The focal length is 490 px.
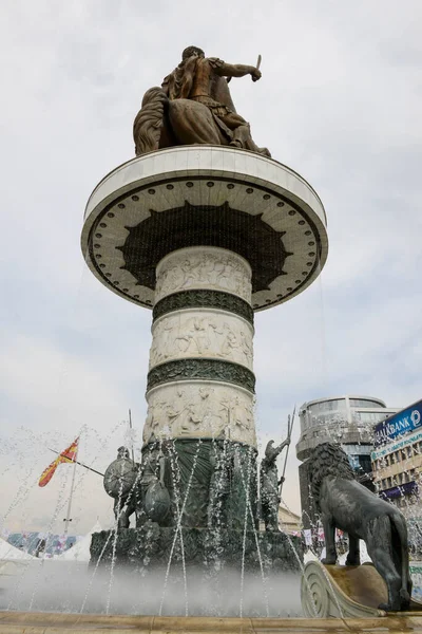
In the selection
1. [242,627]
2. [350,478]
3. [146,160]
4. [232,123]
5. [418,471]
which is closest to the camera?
[242,627]

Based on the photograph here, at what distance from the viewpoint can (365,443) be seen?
182 ft

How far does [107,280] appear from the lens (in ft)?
46.2

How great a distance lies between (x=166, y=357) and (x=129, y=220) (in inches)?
135

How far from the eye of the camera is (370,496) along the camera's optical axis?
15.4 feet

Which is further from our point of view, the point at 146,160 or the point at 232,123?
the point at 232,123

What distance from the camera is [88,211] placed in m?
11.3

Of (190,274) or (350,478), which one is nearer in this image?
(350,478)

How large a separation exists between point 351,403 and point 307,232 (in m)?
54.4

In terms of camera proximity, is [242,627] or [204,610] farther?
[204,610]

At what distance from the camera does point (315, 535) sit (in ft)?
105

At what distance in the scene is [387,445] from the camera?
45.2 metres

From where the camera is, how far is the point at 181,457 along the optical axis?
9219mm

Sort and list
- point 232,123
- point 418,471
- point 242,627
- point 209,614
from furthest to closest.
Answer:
point 418,471 > point 232,123 > point 209,614 > point 242,627

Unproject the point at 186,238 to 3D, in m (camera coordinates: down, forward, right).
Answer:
(-1.84, 11.39, -0.58)

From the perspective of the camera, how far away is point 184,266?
437 inches

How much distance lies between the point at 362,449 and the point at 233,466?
2007 inches

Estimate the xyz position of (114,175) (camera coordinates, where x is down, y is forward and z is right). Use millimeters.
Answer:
(-3086, 10641, -2115)

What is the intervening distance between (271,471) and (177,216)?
5.93m

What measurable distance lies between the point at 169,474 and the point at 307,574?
4637 mm

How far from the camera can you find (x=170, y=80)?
44.7ft

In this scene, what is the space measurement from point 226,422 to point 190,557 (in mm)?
2609

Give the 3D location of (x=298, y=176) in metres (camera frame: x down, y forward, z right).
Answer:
(-3.09, 10.73, 1.92)
